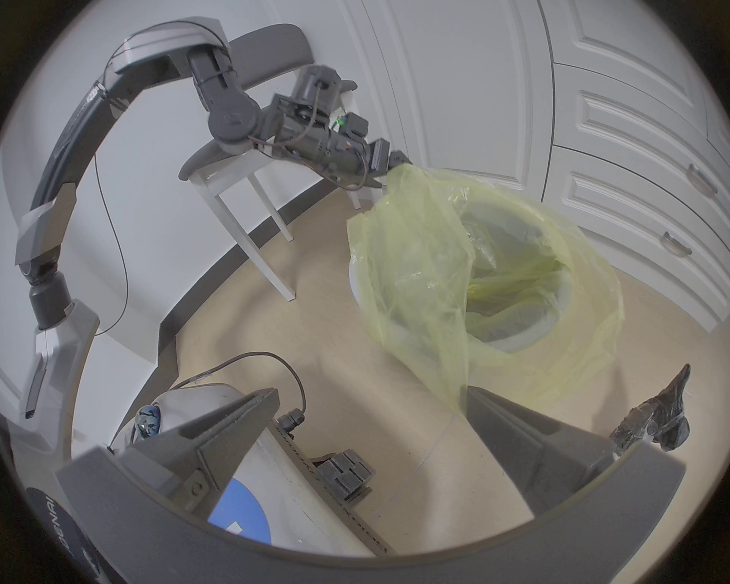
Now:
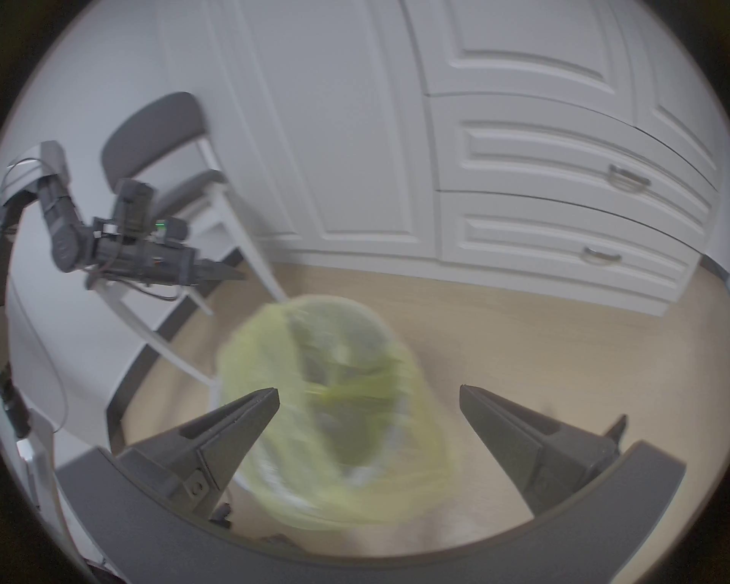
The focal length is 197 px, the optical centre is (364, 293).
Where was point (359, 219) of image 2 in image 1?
[469, 158]
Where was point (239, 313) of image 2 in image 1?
[323, 239]
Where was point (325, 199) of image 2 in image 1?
[437, 134]
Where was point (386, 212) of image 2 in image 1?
[499, 155]
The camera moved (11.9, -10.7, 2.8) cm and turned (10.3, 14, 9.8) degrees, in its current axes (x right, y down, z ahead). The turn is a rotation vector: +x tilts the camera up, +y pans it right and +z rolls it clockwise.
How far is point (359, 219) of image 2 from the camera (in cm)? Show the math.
Same point in image 1: (469, 158)
Lens distortion: too large to triangulate
Depth by eye ≈ 50.4 cm
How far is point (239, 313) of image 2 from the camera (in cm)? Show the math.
Same point in image 1: (323, 239)
Lens distortion: too large to triangulate
Depth by eye ≈ 66.7 cm
